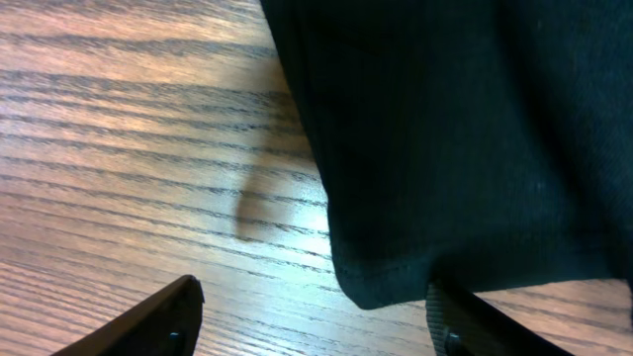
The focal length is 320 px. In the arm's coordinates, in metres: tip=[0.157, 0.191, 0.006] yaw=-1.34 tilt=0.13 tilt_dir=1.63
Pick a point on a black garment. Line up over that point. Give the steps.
Black garment: pixel (462, 94)
Going straight down, the gripper lands at: (319, 257)
Error right in the image ≈ 0.037 m
Error up in the image ≈ 0.056 m
Image right, in the arm's axes = (cos(yaw), sin(yaw)) = (cos(-1.34), sin(-1.34)) = (0.229, -0.973)
Image up, in the arm's axes = (-sin(yaw), cos(yaw)) = (0.973, 0.229)
Move = error right × image right + error up × image up = 0.037 × (0.229, -0.973) + 0.056 × (0.973, 0.229) = (0.063, -0.023) m
Target = tip + move = (0.157, 0.191) + (0.063, -0.023) = (0.220, 0.168) m
Distance to move = √(0.063² + (-0.023)²) = 0.067 m
Already lined up (within 0.02 m)? 0.067 ≥ 0.02, so no
